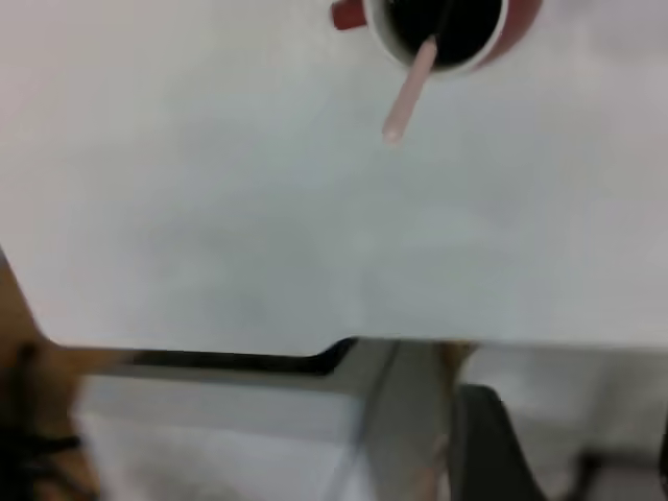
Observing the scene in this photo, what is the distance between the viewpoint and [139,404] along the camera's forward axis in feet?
3.136

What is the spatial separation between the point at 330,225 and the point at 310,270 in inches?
2.07

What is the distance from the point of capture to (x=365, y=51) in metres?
0.455

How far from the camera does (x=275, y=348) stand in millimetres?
631

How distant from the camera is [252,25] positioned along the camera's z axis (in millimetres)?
483

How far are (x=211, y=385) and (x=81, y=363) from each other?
1.318 m

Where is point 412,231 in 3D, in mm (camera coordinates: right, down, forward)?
(68, -20, 506)

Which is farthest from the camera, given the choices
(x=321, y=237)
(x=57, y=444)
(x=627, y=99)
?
(x=57, y=444)

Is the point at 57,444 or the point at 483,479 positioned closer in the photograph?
the point at 483,479

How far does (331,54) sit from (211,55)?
10.5 cm

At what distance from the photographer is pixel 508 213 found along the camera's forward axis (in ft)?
1.527

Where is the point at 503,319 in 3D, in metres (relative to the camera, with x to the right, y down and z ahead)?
(0.140, 0.051, 0.508)

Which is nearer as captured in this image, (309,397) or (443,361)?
(309,397)

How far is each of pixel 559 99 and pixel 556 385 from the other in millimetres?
486

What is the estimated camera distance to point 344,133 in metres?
0.492

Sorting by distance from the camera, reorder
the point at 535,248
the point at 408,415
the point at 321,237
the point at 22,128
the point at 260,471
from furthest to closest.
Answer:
the point at 408,415 → the point at 260,471 → the point at 22,128 → the point at 321,237 → the point at 535,248

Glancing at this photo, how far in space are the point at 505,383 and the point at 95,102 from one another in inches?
23.24

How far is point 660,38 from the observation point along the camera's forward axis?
0.374m

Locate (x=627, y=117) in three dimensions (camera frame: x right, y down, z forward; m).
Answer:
(0.188, -0.087, 0.403)

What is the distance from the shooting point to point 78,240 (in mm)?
684

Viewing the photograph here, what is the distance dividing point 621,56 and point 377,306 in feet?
0.886

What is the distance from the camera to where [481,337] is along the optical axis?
1.722 ft

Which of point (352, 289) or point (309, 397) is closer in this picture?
point (352, 289)
